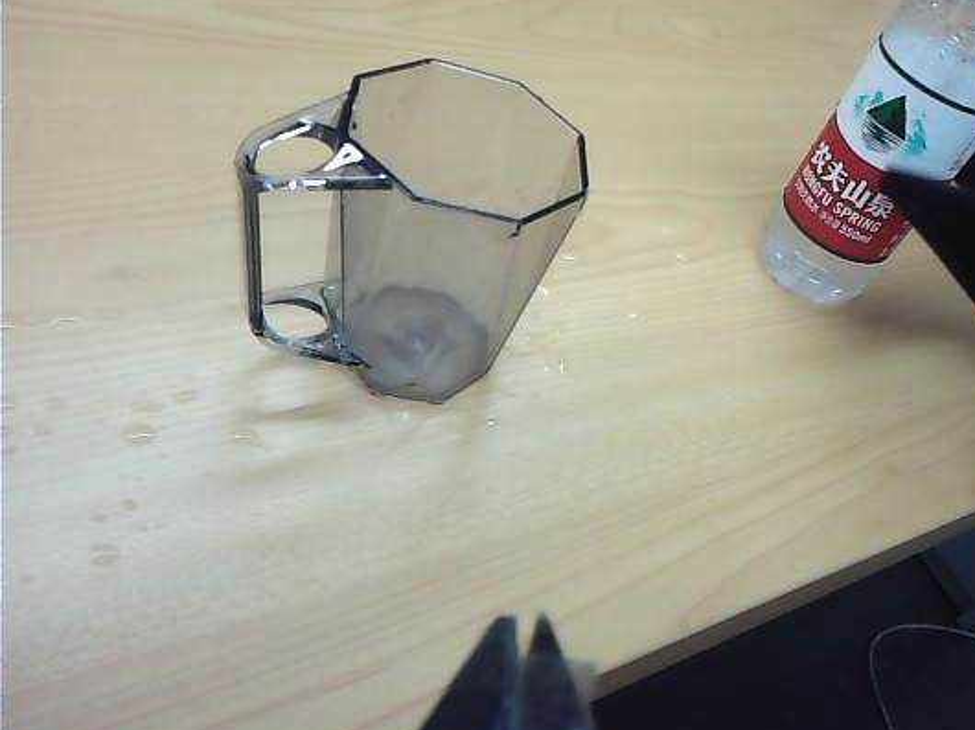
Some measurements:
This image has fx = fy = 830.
Query: The bottle at <963, 46> sits on which side of the fingers, left or right?
Result: Right
Query: Which way must you shift to be aligned with the mug at <455, 177>: left or right?
Result: Left
